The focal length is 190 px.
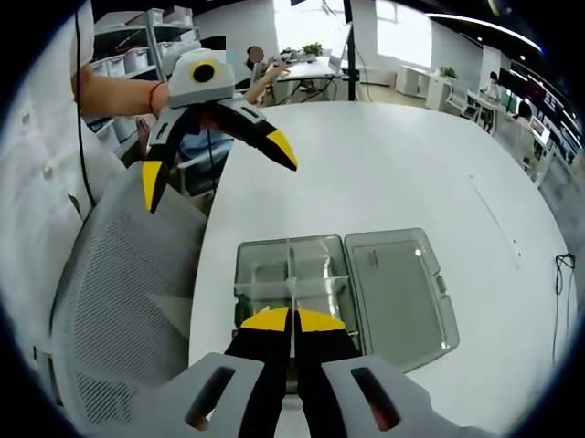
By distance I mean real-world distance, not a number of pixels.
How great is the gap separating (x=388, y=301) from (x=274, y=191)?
0.244 m

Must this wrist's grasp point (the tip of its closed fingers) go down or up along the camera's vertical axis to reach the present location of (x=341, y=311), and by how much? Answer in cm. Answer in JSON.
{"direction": "down", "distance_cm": 3.6}

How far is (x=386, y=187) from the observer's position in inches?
12.14

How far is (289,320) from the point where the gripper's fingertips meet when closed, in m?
0.032

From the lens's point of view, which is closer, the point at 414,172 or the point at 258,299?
the point at 258,299

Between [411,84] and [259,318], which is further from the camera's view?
[411,84]

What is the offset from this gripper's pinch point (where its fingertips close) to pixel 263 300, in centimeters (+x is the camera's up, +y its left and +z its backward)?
(-2.9, 3.9, -8.6)

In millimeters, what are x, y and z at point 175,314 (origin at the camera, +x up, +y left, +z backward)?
(-123, 159, -204)

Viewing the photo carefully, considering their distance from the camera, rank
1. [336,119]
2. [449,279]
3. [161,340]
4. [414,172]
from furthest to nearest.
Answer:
[336,119], [414,172], [449,279], [161,340]

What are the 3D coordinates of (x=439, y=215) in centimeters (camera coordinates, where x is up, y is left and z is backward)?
(1.2, -24.7, -25.9)

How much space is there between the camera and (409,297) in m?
0.172

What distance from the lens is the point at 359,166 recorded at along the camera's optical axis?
0.351 m

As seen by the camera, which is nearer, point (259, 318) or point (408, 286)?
point (259, 318)

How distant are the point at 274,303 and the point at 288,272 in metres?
0.041

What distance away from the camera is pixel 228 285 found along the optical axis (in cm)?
22.9

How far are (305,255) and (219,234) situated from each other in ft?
0.455

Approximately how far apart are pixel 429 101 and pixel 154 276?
13.715 ft

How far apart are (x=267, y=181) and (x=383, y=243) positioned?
0.229m

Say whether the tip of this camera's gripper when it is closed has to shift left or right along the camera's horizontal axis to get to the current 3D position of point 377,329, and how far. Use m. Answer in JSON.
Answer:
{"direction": "right", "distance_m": 0.079}

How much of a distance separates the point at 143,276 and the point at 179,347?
104 mm

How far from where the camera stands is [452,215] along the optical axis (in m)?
0.255

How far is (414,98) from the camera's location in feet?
9.884

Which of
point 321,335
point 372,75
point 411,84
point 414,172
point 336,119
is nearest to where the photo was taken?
point 321,335

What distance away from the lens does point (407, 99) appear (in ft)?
9.387

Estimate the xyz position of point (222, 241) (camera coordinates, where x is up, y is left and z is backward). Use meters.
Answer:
(-0.027, 0.105, -0.272)

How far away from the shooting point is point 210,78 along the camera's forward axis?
0.146m

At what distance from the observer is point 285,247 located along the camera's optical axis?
21.7cm
